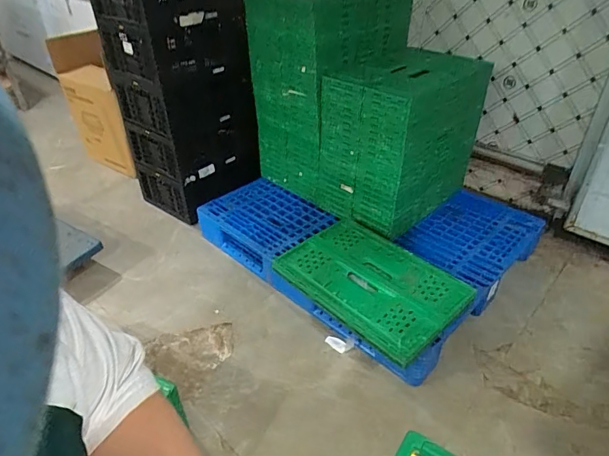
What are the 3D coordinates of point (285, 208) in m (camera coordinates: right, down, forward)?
(-0.085, -0.091, 1.961)

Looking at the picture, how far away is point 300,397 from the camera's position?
1365 mm

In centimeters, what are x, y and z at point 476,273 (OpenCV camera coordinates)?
(62.5, 16.5, 156.8)

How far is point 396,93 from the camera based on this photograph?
141.8 cm

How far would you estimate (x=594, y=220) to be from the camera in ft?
5.560

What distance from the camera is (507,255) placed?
1.597 m

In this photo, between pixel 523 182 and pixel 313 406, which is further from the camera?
pixel 523 182

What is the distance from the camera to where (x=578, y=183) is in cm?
172.1

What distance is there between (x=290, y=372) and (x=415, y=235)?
2.356 feet

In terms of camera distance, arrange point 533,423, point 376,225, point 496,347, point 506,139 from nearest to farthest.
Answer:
point 533,423
point 496,347
point 376,225
point 506,139

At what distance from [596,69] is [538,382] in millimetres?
1106

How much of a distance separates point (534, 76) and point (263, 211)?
1221mm

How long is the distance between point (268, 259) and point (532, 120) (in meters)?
1.232

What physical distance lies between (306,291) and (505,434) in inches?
28.89

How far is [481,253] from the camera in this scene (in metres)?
1.617

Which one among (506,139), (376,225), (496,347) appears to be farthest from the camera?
(506,139)

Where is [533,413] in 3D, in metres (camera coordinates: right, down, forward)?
(0.684, 0.553, 1.288)

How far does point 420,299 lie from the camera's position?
138.9 centimetres

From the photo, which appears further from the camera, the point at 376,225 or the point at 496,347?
the point at 376,225

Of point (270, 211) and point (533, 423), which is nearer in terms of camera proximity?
point (533, 423)

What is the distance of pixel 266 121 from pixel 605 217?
149.8 cm

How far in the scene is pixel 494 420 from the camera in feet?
4.167

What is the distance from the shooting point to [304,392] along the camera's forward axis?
1376mm
